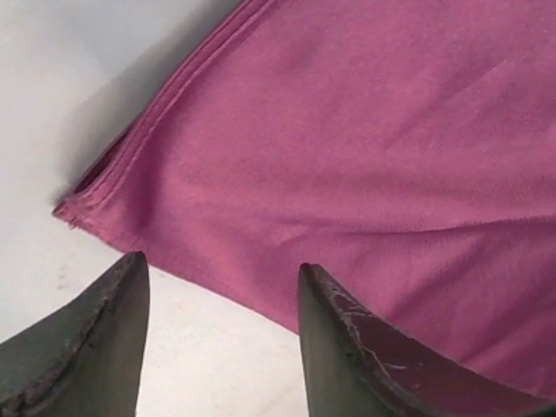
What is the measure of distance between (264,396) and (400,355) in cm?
20.8

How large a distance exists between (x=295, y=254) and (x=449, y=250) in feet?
0.230

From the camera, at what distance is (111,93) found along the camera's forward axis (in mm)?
160

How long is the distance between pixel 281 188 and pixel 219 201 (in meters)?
0.021

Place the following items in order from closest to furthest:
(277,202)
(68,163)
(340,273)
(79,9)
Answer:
(79,9) < (68,163) < (277,202) < (340,273)

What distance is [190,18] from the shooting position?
0.155 meters

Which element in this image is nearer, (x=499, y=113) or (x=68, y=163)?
(x=68, y=163)

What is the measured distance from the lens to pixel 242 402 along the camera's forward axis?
28.3 cm

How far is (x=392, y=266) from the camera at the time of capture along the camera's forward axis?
249 mm

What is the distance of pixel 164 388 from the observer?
0.256 m

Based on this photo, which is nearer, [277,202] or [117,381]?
[117,381]

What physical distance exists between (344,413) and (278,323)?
168 millimetres

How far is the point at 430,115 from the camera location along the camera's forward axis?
0.667 ft

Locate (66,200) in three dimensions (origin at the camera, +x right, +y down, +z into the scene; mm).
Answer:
(-64, -3, 177)

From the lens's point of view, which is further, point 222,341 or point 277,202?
point 222,341

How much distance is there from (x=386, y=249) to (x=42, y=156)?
0.135m

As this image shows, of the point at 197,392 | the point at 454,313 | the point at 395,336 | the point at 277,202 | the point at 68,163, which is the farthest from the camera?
the point at 454,313

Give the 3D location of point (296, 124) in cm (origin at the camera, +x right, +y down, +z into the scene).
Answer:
(0.5, -2.6, 18.8)

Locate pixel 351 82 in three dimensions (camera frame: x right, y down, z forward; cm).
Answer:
(2.2, -3.8, 18.4)

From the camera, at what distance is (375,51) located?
179mm

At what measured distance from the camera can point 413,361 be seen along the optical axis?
87 mm

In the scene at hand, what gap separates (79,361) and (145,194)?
10.6 centimetres

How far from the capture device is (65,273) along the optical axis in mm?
197
